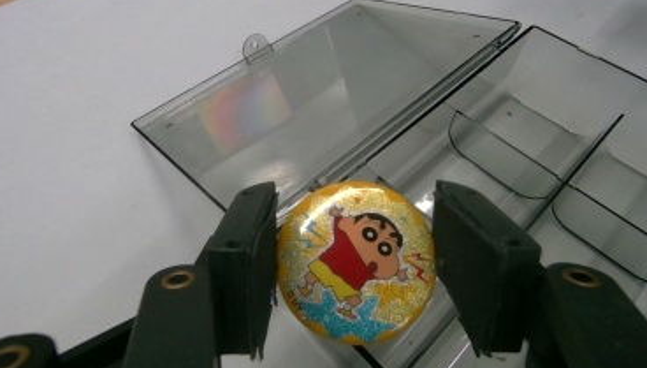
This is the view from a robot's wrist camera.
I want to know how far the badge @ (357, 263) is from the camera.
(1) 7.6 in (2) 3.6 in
2
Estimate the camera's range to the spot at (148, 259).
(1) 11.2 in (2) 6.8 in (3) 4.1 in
2
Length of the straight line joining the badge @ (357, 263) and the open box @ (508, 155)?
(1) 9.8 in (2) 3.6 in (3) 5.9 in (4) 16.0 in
3
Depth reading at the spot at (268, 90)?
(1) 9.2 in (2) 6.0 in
1
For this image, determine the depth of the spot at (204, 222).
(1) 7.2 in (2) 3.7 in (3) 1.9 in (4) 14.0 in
1
